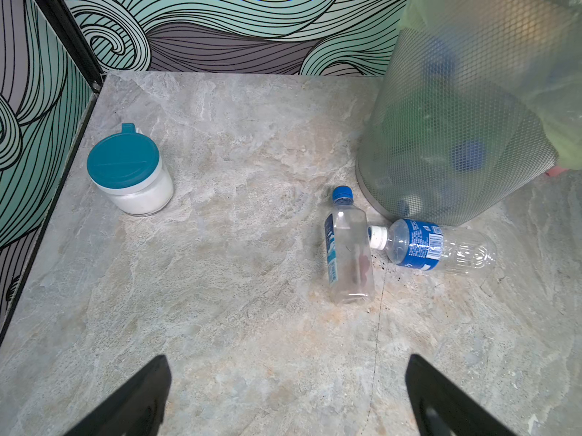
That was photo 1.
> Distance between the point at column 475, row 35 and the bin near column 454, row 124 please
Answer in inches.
~3.0in
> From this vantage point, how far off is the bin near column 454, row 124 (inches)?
~10.0in
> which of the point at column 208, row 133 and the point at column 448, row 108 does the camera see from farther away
the point at column 208, row 133
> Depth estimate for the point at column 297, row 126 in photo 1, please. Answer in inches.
~19.1in
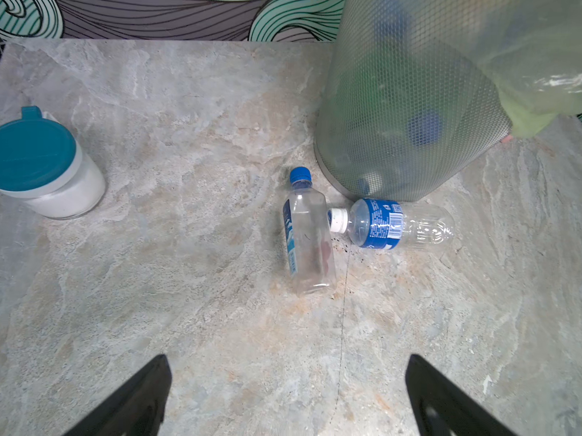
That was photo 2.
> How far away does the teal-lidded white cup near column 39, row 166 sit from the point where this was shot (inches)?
~9.8in
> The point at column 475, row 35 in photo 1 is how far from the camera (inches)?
~7.6in
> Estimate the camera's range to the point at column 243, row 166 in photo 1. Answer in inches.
~16.8in
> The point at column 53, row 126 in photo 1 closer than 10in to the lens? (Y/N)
N
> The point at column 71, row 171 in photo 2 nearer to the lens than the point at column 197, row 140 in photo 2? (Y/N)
Y
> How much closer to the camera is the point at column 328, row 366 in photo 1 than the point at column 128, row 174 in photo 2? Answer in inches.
2.0in
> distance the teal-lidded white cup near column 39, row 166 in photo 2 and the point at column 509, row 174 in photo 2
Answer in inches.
~27.3in
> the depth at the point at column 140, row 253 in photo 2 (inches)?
~12.0in
